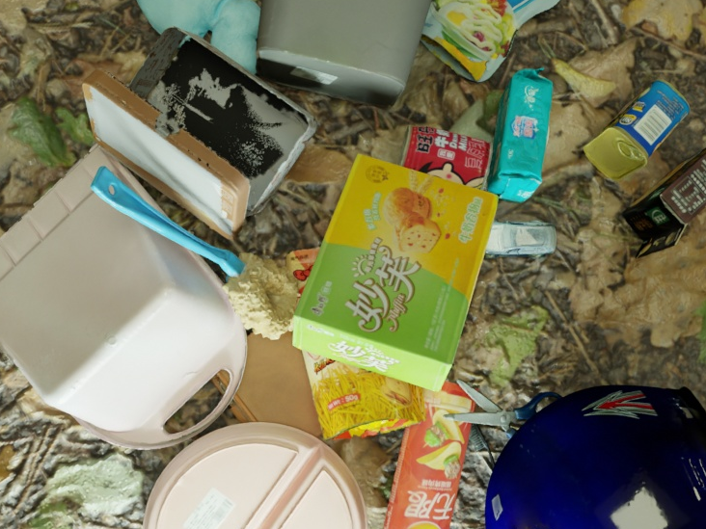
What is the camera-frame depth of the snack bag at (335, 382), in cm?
92.3
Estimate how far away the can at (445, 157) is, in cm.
96.1
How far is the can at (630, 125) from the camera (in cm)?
97.4
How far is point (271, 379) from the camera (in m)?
0.916
